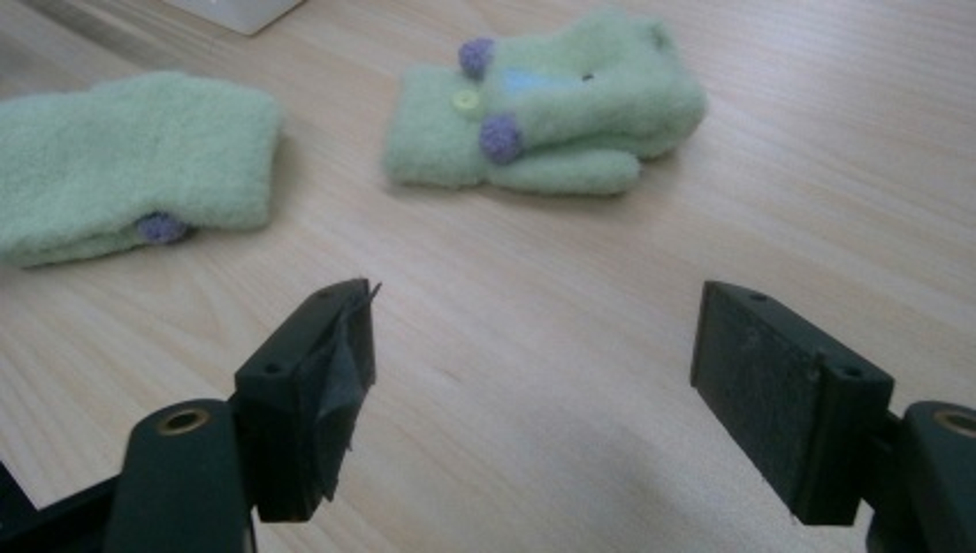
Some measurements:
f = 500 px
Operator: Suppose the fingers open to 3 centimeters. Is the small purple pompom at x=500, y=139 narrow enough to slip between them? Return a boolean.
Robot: true
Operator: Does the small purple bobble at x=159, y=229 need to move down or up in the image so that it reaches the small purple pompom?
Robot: up
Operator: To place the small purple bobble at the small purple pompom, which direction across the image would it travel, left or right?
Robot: right
